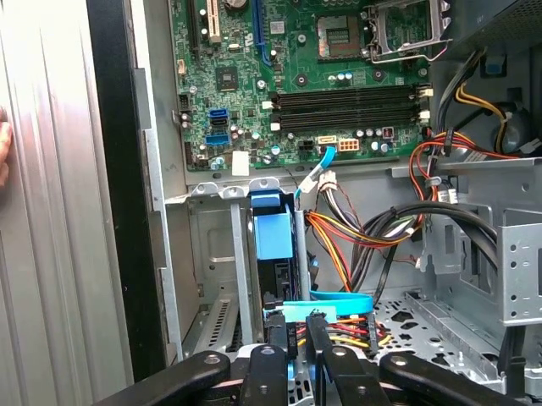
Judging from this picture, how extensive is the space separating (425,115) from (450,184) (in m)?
0.07

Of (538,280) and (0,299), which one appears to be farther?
(0,299)

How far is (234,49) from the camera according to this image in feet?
1.04

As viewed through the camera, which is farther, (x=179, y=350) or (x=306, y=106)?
(x=306, y=106)

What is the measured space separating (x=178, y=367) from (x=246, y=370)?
2.1 cm

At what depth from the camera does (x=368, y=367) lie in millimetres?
110

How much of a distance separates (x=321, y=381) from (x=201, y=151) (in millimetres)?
261

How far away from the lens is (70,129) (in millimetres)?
344

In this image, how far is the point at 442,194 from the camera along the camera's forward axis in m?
0.31

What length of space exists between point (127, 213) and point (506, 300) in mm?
223

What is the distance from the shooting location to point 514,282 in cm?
19.5

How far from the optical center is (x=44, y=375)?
14.22 inches

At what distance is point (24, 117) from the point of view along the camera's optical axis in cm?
34.1

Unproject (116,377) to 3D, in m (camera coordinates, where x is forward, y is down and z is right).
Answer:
(0.365, 0.187, -0.170)

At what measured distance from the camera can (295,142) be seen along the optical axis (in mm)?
328

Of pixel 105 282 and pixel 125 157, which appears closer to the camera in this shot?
pixel 125 157

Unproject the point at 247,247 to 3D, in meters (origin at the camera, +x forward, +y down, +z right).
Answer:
(0.208, 0.025, -0.014)

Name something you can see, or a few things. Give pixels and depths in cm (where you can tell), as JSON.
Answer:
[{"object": "flat light-blue cable", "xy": [334, 301]}, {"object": "green board", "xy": [296, 59], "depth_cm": 32.3}, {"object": "disk", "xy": [275, 238], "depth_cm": 19.6}]
